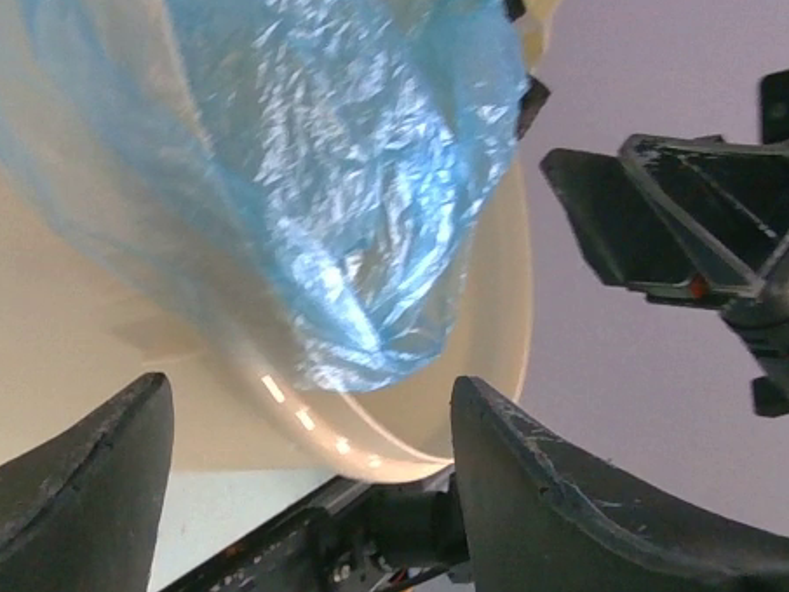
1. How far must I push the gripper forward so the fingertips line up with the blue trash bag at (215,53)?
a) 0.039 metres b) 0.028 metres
a
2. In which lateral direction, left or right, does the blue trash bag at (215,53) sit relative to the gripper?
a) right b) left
b
